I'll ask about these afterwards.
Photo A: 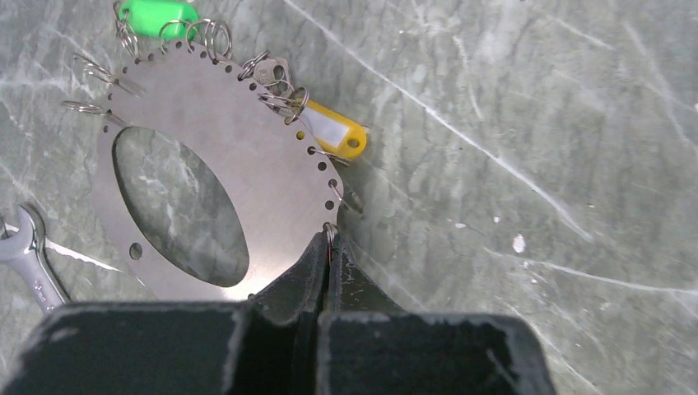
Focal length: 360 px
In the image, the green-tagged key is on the left.
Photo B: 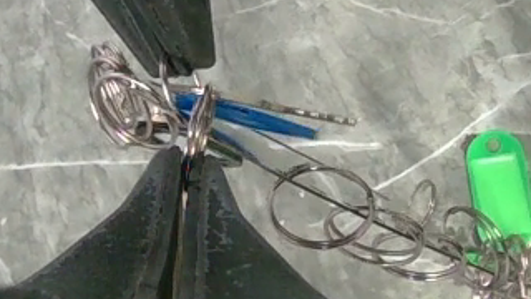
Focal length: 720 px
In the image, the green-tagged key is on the right.
